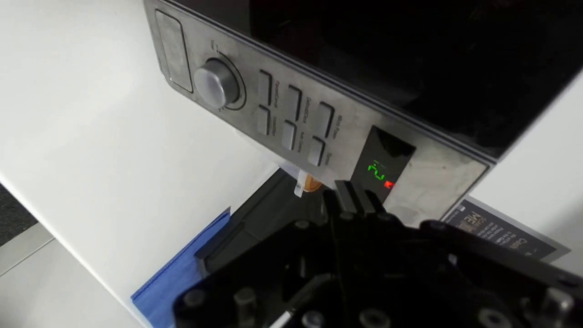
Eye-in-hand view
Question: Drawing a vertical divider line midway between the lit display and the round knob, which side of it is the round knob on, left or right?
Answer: Left

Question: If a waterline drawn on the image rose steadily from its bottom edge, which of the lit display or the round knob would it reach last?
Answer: The round knob

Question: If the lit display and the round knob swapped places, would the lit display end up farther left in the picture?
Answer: Yes

